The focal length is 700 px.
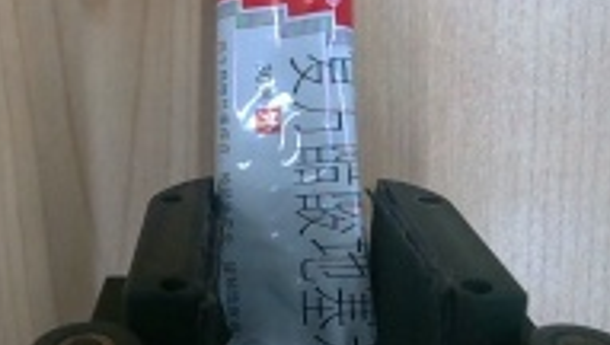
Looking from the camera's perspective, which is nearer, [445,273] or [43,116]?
[445,273]

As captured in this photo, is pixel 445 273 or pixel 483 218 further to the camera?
pixel 483 218

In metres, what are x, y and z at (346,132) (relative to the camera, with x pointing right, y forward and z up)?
(0.005, 0.094, 0.005)

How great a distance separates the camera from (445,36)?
128mm

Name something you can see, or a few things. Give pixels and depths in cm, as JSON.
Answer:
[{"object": "ointment tube", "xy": [289, 154], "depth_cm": 9.4}]

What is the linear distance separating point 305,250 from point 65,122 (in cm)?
6.3

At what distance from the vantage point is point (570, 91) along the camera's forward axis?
129mm

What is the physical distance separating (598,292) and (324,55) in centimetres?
7.6

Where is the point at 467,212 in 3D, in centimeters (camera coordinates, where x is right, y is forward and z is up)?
(3.0, 13.2, -0.8)

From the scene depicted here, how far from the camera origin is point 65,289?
136 mm

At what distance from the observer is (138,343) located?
0.235 feet

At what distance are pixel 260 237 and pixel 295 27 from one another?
28 mm

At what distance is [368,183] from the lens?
5.18 inches

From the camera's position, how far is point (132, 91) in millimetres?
131

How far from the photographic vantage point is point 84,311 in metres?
0.14

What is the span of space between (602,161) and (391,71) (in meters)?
0.04

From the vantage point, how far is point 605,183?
0.13 m
